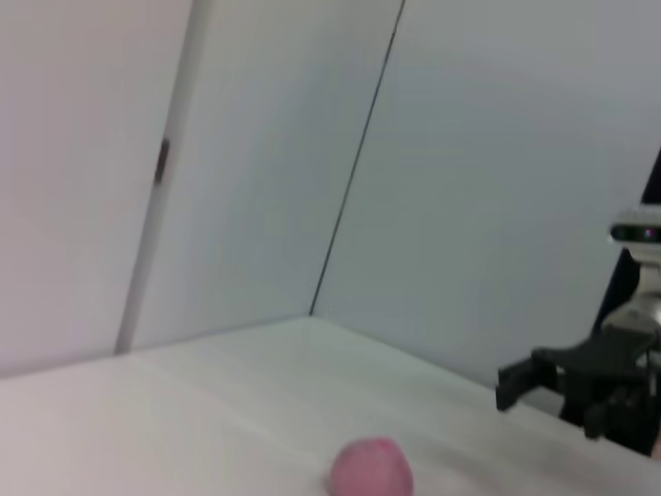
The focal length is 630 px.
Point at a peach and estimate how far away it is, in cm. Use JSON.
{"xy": [372, 469], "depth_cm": 46.8}
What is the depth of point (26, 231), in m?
0.51
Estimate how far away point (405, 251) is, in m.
0.92
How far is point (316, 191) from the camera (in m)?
0.88
